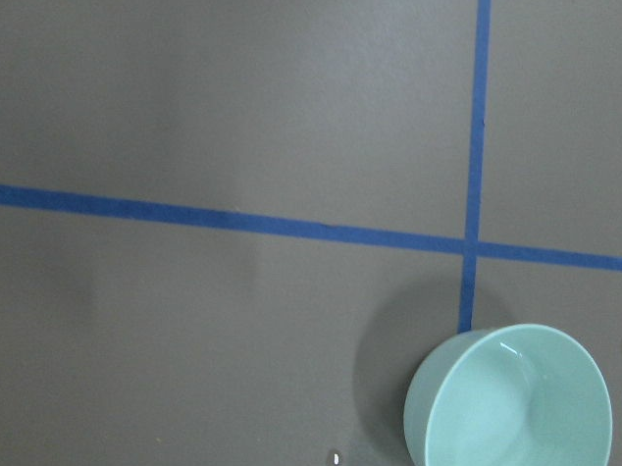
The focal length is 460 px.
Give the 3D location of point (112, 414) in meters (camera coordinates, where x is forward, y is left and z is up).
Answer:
(0.226, 0.099, -0.091)

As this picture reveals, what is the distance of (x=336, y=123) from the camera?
10.46 inches

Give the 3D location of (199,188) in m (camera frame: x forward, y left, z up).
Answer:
(0.243, 0.059, 0.024)

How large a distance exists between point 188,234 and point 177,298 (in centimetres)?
3.4

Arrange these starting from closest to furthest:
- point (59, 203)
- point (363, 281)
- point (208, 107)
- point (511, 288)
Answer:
point (59, 203), point (208, 107), point (363, 281), point (511, 288)

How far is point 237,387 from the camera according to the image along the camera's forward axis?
244 millimetres

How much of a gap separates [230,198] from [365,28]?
0.13m

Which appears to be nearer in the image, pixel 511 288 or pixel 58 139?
pixel 58 139

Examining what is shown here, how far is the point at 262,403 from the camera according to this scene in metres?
0.25

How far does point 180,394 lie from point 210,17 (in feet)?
0.66

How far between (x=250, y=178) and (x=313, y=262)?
0.193 ft

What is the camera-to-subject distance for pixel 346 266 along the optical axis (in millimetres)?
264

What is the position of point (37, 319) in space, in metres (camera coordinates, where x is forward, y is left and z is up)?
(0.219, 0.132, -0.042)

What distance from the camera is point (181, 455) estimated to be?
23.5cm

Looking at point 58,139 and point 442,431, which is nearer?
point 58,139

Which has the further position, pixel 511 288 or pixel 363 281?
pixel 511 288

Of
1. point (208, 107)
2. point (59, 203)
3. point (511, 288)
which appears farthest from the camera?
point (511, 288)

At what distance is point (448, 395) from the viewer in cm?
27.2

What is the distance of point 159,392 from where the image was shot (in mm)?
233

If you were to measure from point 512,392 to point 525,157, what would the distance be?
0.15m

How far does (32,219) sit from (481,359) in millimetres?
260

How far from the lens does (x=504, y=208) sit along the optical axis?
0.29m

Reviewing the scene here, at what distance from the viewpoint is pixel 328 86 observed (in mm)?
265
